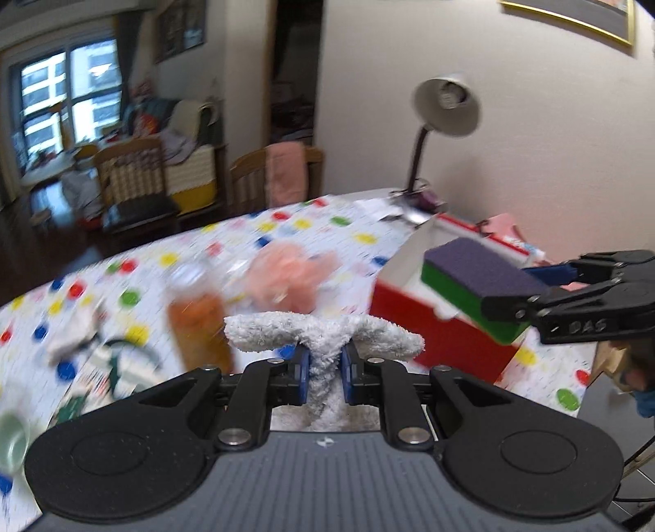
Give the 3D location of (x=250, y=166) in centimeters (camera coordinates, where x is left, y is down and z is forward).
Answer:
(27.4, -38.9, 106.6)

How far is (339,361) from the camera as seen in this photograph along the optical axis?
12.5 cm

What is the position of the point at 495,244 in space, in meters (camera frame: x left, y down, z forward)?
(-0.316, -0.050, 0.503)

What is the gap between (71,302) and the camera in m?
0.422

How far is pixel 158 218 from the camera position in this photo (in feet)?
4.468

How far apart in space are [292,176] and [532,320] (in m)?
1.149

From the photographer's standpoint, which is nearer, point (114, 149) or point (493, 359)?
point (493, 359)

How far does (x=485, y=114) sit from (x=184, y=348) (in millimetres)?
868

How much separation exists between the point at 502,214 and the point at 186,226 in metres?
1.870

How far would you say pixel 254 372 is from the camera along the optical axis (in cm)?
8.8

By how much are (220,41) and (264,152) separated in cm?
126.9

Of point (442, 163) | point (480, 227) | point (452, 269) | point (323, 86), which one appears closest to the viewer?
point (452, 269)

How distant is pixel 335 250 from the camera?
0.616 metres

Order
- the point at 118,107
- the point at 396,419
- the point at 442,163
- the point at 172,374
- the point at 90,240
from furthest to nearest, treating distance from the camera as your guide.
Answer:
the point at 118,107 → the point at 90,240 → the point at 442,163 → the point at 172,374 → the point at 396,419

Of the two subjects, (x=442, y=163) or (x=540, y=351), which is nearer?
(x=540, y=351)

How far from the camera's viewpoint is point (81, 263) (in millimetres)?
1630

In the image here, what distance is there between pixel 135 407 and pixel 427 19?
3.455 feet

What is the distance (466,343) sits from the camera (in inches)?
13.17

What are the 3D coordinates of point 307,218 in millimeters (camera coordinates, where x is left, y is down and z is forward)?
(40, -123, 712)

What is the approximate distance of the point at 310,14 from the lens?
257.2 centimetres

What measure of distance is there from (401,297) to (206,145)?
6.211ft

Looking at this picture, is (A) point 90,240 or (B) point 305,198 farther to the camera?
(A) point 90,240

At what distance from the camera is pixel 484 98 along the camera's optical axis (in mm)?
658
